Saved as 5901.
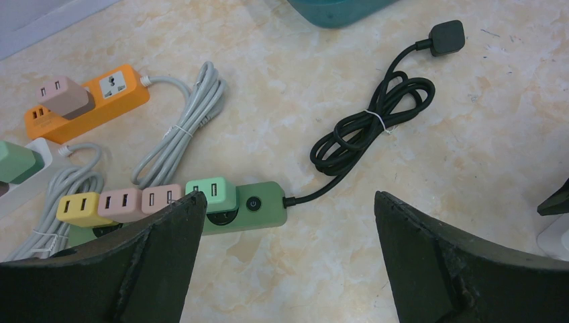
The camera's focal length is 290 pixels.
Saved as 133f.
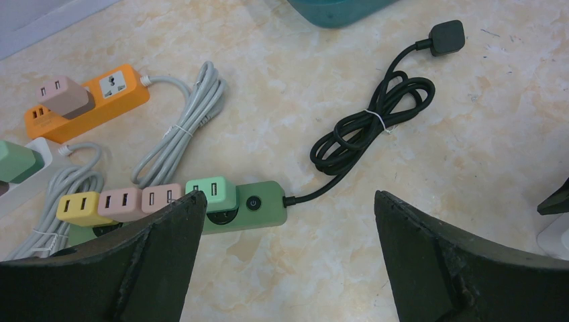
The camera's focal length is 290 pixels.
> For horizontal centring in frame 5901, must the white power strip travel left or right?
right
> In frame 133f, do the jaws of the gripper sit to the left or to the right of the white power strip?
right
